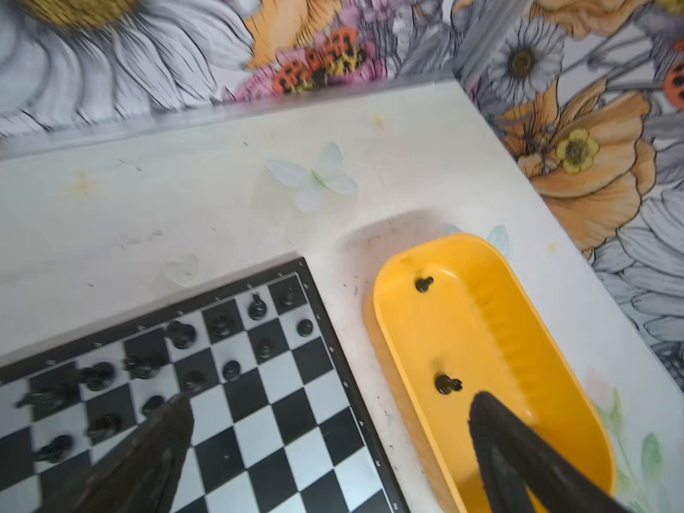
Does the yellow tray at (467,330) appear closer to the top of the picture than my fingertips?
yes
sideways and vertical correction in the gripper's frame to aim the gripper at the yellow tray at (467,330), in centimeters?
16 to the right / 14 down
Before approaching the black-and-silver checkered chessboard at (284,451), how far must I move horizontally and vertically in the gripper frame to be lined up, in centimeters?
4 to the left / 16 down
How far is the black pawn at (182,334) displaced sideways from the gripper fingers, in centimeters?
13 to the left
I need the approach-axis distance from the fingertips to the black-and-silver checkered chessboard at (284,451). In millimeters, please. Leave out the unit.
83
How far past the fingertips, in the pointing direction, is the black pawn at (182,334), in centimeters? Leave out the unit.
13
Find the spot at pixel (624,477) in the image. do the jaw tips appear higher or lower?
higher
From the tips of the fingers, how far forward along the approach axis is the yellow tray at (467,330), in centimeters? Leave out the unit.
20
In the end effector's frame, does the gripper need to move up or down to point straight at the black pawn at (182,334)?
down
